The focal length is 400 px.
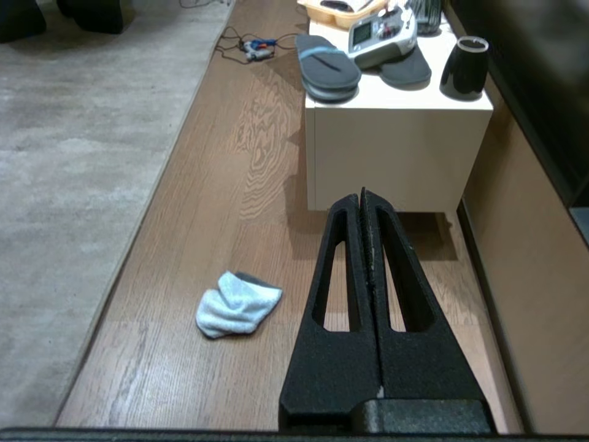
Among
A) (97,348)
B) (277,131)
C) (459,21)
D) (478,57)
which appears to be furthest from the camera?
(277,131)

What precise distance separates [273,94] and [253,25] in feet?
2.215

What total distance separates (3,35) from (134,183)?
1261mm

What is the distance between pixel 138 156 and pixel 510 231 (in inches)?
43.99

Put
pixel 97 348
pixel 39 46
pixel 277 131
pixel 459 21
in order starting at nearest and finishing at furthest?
pixel 97 348 < pixel 459 21 < pixel 277 131 < pixel 39 46

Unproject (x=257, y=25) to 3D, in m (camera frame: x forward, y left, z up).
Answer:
(2.024, 0.187, 0.999)

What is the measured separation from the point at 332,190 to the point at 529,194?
1.384 feet

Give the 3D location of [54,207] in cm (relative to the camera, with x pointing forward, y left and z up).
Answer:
(117.4, 68.2, 3.9)

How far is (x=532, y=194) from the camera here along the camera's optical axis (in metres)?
0.721

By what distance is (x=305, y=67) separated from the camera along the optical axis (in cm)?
82.4

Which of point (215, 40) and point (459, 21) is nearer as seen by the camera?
point (459, 21)

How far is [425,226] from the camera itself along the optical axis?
1095 mm

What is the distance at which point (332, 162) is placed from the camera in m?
0.879

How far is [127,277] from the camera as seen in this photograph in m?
1.009

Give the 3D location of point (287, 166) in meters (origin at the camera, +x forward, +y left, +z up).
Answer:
(1.280, 0.024, 0.178)

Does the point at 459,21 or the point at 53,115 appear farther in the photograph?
the point at 53,115

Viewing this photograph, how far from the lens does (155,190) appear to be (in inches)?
48.06

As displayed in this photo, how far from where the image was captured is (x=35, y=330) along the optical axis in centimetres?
91.3

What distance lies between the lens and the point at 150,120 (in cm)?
146.6

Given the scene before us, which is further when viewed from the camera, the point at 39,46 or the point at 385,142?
the point at 39,46

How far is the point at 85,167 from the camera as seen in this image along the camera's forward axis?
1294mm

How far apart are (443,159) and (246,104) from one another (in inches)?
35.46

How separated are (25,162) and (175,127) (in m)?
0.471
